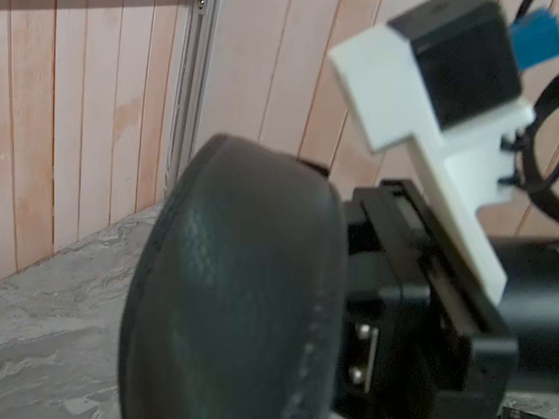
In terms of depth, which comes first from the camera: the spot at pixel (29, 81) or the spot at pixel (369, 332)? the spot at pixel (369, 332)
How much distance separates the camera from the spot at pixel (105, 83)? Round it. roughly 63cm
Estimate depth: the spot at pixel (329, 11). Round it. roughly 70cm
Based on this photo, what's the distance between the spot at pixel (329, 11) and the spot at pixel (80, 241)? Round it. roughly 48cm
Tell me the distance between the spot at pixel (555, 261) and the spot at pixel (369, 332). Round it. roughly 7cm
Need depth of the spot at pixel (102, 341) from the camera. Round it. roughly 54cm
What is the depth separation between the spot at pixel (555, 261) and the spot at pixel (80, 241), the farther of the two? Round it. roughly 49cm
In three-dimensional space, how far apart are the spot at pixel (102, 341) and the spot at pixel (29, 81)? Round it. roughly 30cm
